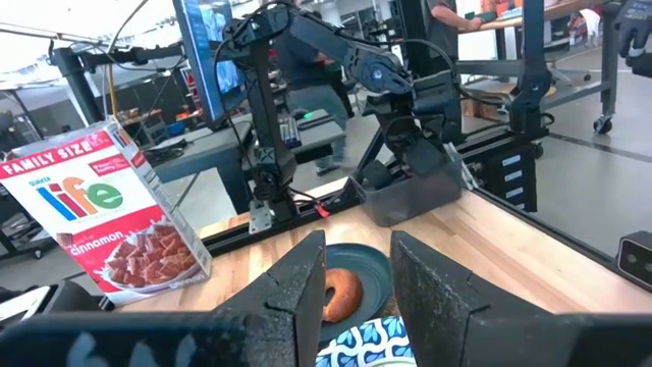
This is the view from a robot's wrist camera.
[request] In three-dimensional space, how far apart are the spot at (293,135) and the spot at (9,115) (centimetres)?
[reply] 425.1
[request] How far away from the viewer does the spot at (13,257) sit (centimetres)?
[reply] 359.6
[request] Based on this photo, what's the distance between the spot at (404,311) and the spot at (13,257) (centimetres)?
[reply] 500.4
